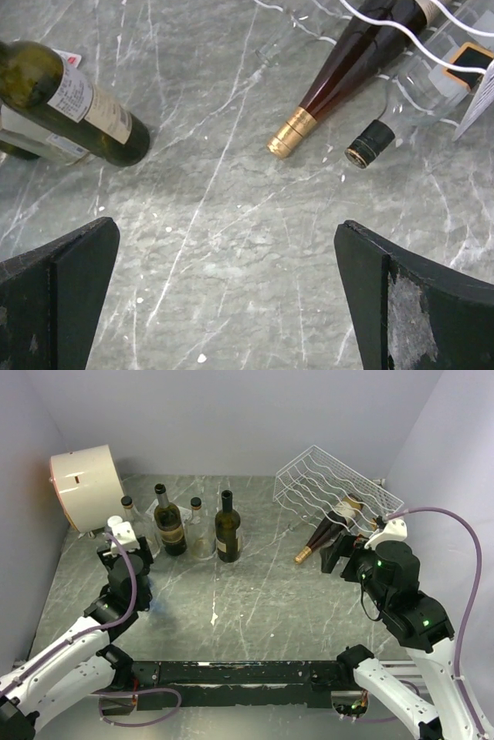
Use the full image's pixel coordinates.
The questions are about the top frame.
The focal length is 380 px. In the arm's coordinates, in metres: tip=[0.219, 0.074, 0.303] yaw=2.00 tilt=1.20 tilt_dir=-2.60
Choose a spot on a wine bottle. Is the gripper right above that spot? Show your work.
Wine bottle: at (361, 53)
Spot straight below the gripper: (312, 278)
Error right in the image ≈ 0.074 m
Error up in the image ≈ 0.241 m
Image right, in the arm's axes = (cos(yaw), sin(yaw)) = (cos(2.00), sin(2.00)) = (-0.416, 0.909)
Image up, in the arm's axes = (-sin(yaw), cos(yaw)) = (-0.909, -0.416)
Move = error right × image right + error up × image up = 0.074 × (-0.416, 0.909) + 0.241 × (-0.909, -0.416) = (-0.250, -0.033) m
Goal = tip + move = (0.219, 0.074) + (-0.250, -0.033) = (-0.031, 0.041) m
Distance to move = √((-0.250)² + (-0.033)²) = 0.252 m
Lined up (within 0.02 m)? 0.252 ≥ 0.02, so no
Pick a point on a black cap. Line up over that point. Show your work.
Black cap: at (371, 143)
Spot straight below the gripper: (312, 278)
Error right in the image ≈ 0.073 m
Error up in the image ≈ 0.129 m
Image right, in the arm's axes = (cos(yaw), sin(yaw)) = (cos(2.00), sin(2.00)) = (-0.416, 0.909)
Image up, in the arm's axes = (-sin(yaw), cos(yaw)) = (-0.909, -0.416)
Move = error right × image right + error up × image up = 0.073 × (-0.416, 0.909) + 0.129 × (-0.909, -0.416) = (-0.148, 0.013) m
Goal = tip + move = (0.219, 0.074) + (-0.148, 0.013) = (0.071, 0.087) m
Distance to move = √((-0.148)² + 0.013²) = 0.149 m
Lined up before the move (within 0.02 m)? 0.149 ≥ 0.02, so no
